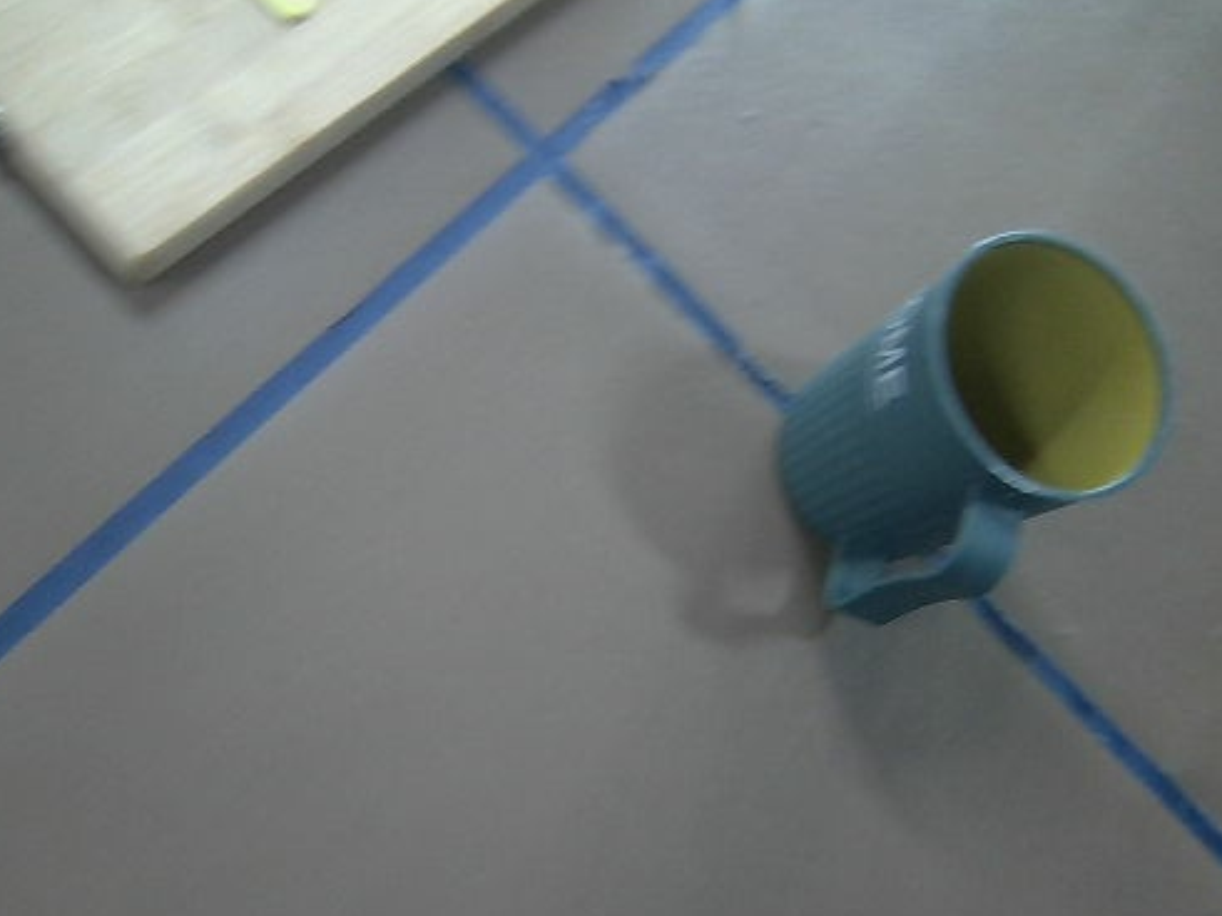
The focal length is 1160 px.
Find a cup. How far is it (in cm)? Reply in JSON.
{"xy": [1009, 399], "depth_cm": 40.4}
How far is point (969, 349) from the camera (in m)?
0.40
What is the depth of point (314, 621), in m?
0.36
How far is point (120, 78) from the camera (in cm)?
36.7
